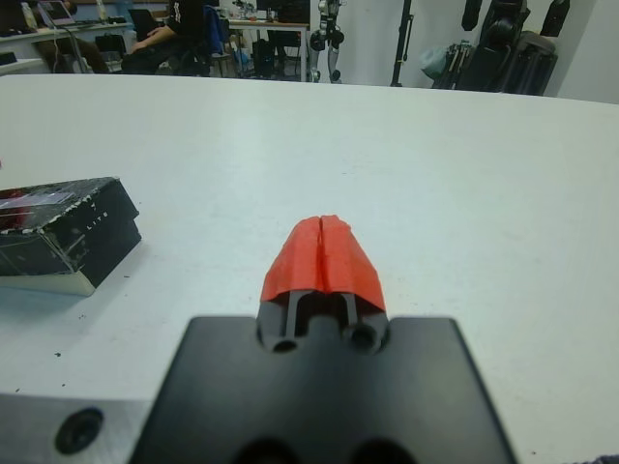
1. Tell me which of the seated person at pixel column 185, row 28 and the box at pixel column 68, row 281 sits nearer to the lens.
box
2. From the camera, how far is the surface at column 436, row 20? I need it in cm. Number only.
210.8
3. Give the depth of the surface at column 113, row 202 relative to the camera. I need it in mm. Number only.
152
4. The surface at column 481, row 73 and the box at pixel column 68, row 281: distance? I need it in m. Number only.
1.782
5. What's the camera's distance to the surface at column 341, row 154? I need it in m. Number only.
0.294
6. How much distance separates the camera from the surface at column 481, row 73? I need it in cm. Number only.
139.4
